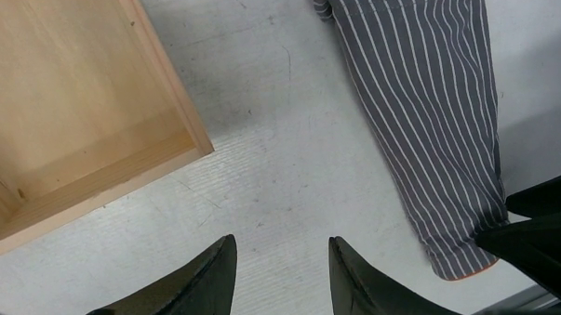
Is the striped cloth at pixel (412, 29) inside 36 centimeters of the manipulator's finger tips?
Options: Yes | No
Yes

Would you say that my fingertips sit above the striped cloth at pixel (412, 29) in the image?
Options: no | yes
no

